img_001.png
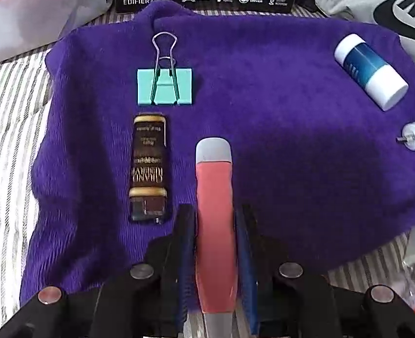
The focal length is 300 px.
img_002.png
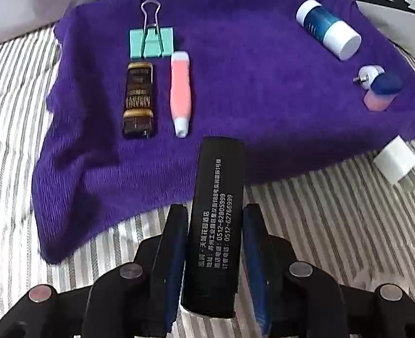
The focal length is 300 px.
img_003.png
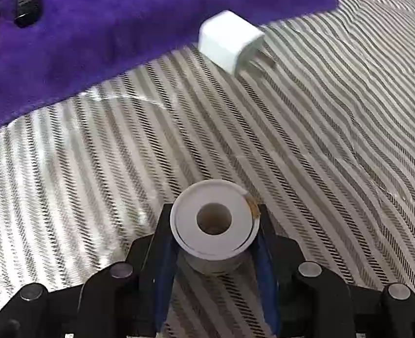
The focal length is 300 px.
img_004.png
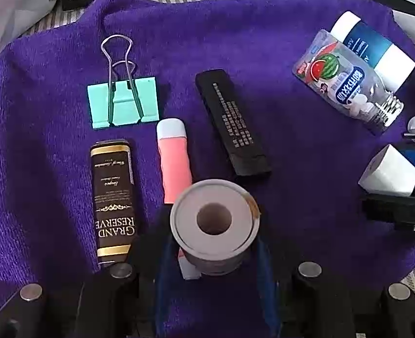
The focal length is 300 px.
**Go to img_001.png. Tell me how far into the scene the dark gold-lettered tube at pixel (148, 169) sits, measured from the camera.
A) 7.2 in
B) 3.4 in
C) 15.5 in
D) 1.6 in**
A

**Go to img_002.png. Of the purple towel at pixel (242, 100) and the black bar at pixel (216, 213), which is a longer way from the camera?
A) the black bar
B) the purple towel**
B

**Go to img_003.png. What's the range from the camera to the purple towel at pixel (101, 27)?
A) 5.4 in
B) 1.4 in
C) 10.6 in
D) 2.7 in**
A

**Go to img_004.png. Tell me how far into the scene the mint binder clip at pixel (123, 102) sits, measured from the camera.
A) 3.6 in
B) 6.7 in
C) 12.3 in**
B

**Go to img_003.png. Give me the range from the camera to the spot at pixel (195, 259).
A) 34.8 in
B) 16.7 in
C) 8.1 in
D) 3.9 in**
D

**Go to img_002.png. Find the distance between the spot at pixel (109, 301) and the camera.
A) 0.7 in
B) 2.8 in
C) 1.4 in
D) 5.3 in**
B

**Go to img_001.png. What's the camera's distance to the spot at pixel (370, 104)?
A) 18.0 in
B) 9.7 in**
B

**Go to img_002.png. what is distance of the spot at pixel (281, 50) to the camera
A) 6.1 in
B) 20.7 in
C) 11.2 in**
C

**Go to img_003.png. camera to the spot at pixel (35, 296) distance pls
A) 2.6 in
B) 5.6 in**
A

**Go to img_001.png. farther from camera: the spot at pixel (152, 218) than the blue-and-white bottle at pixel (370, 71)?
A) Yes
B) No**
B

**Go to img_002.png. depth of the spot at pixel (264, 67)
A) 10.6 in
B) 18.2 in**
A

